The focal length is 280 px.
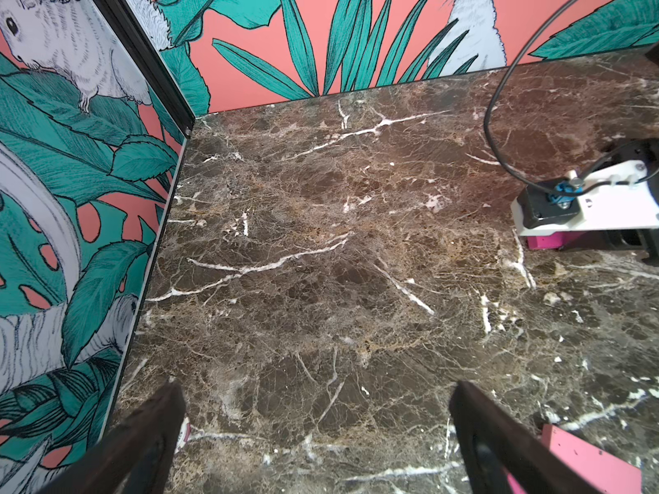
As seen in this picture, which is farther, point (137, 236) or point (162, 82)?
point (162, 82)

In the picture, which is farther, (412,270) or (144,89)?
(144,89)

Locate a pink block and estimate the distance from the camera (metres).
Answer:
(594,462), 0.239 metres

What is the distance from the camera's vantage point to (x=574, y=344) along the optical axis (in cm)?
29.0

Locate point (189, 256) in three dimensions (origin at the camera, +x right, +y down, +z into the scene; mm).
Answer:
(-201, 12, 386)

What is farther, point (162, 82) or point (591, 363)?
point (162, 82)

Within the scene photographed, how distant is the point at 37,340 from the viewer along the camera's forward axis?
272 millimetres

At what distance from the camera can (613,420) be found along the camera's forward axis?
26.1 centimetres

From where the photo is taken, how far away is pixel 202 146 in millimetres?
484

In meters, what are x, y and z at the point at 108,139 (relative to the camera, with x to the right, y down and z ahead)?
(-0.318, -0.144, 0.377)

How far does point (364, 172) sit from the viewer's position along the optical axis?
1.368ft

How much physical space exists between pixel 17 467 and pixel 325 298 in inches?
13.11

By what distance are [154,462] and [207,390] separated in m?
0.26

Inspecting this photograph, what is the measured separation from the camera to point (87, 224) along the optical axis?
33.7 centimetres

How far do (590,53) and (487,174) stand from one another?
0.31m

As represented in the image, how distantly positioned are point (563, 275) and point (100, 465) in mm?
404

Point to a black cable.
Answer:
[490,106]

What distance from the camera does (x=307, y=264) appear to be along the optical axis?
1.181 feet

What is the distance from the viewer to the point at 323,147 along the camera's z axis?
0.45 metres
